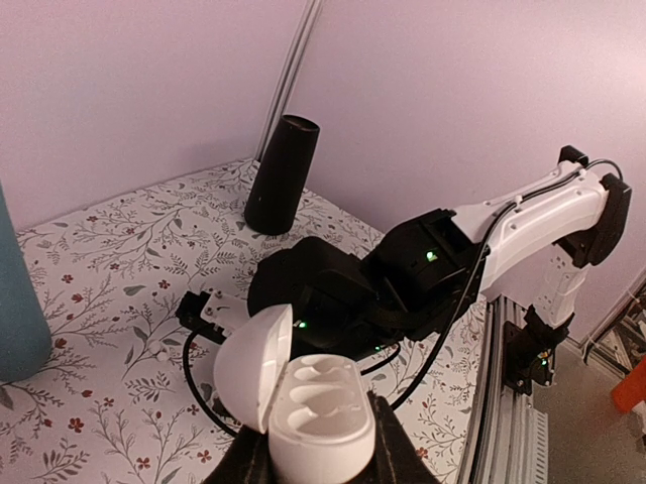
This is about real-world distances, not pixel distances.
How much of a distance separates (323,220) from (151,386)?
0.52 metres

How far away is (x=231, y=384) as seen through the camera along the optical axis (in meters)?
0.08

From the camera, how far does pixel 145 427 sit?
283 millimetres

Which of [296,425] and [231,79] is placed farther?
[231,79]

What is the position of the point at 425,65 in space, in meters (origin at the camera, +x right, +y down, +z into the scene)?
(0.232, -0.379, 0.669)

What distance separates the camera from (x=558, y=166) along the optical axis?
300 mm

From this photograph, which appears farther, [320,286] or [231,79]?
[231,79]

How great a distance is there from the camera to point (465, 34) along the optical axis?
0.60 m

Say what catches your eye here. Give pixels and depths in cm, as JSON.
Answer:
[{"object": "charging case", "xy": [318, 408], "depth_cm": 7.4}]

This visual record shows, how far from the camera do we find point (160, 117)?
0.57 meters

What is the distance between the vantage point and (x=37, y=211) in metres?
0.42

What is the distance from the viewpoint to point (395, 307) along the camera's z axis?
0.26 meters

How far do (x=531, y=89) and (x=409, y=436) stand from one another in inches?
26.62

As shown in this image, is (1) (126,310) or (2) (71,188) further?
(2) (71,188)

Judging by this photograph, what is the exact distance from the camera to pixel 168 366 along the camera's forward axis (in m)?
0.35

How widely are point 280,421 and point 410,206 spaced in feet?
2.55

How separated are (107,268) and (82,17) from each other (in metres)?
0.36

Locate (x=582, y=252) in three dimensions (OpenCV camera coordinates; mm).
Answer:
(308, 18, 322)
